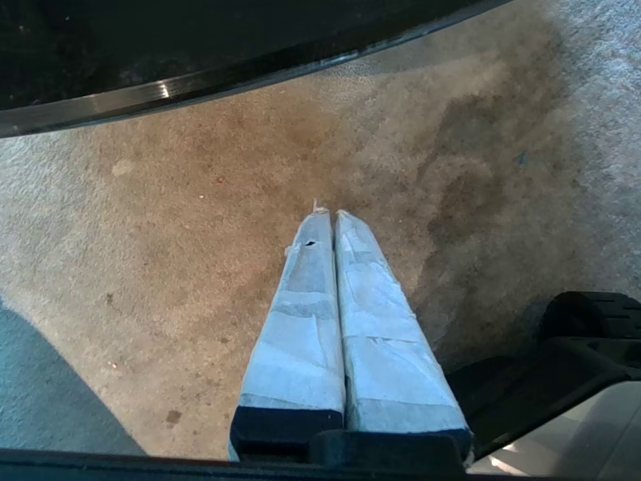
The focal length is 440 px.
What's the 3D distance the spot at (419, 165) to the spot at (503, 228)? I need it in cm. Approx. 13.4cm
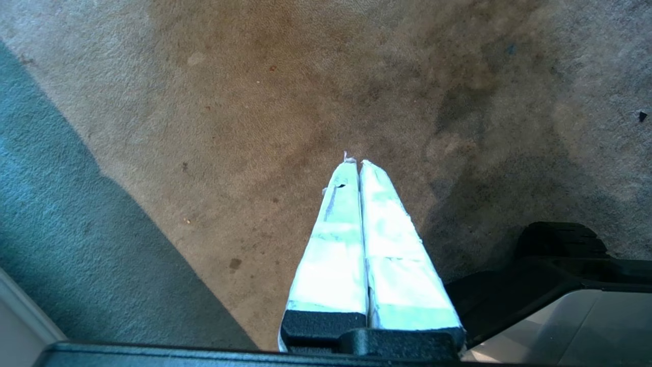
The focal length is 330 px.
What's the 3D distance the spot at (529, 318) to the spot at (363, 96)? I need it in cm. Approx. 37.0cm
